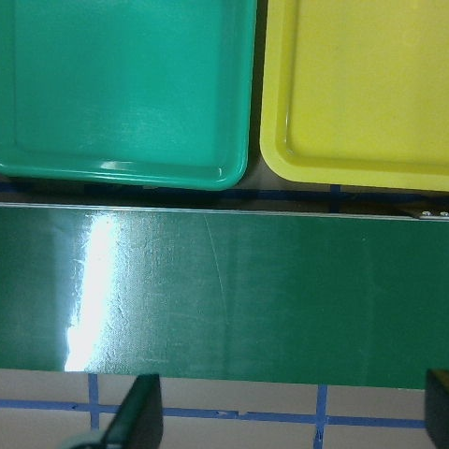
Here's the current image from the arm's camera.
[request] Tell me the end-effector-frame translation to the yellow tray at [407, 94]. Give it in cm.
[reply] 12.6 centimetres to the right, 15.1 centimetres up and 26.4 centimetres forward
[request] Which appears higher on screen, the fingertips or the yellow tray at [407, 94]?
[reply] the yellow tray at [407, 94]
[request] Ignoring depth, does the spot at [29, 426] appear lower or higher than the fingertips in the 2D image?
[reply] lower
